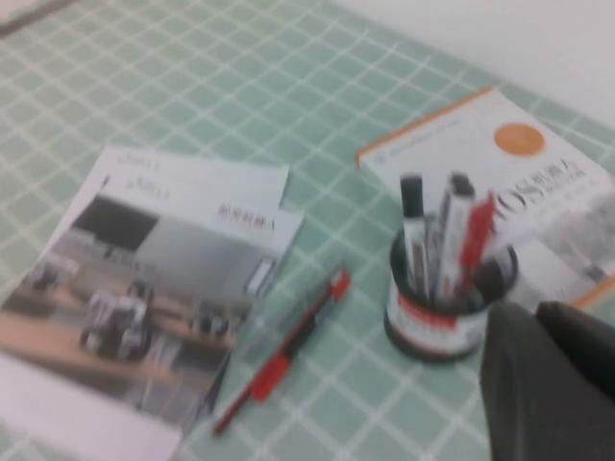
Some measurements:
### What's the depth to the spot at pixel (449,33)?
71.3cm

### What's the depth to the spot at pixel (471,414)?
46.5cm

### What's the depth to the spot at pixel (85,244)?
57.8cm

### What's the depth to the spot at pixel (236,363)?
49.8cm

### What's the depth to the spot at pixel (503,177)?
60.2cm

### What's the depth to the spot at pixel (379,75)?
72.9cm

